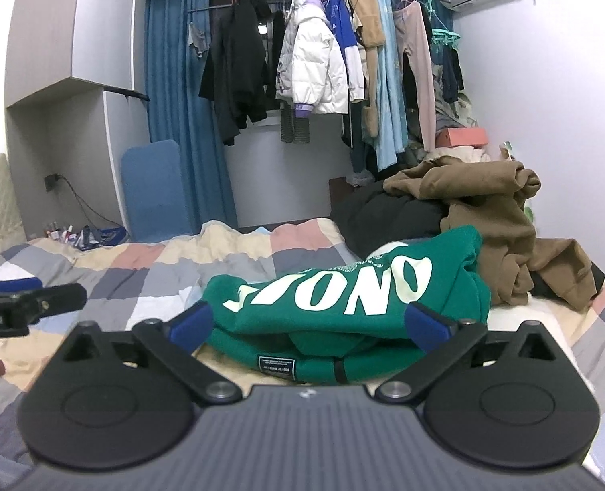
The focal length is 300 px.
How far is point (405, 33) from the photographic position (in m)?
1.47

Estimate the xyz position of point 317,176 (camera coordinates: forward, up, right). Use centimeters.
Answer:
(261.6, 62.0, 13.1)

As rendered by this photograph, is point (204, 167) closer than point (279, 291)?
No

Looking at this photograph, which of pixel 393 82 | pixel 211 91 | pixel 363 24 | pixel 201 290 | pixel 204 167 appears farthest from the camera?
pixel 204 167

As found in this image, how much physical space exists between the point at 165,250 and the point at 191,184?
1.39 metres

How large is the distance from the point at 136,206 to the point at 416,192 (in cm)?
148.1

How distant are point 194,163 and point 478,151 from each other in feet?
6.80

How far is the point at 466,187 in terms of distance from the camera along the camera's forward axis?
1.809ft

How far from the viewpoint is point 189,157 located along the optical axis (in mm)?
2141

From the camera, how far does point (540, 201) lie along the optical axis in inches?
56.62

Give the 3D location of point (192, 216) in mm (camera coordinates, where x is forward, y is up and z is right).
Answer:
(1665, 165, -644)

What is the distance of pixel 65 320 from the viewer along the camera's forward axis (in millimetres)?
572

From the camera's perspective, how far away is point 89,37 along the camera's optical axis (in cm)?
92.0

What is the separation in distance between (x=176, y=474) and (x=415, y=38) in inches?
78.97

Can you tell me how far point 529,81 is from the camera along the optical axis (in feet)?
4.20

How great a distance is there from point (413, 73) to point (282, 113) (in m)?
1.06

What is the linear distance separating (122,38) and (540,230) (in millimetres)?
2966

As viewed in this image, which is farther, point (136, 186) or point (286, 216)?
point (286, 216)

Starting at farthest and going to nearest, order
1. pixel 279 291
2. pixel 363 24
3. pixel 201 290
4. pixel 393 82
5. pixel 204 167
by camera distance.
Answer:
pixel 204 167 → pixel 393 82 → pixel 363 24 → pixel 201 290 → pixel 279 291

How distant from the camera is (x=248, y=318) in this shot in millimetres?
420

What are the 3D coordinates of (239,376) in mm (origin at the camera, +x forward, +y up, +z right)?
(418, -199, -96)

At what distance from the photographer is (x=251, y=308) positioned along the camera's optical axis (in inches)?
16.84

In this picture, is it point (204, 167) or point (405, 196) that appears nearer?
point (405, 196)
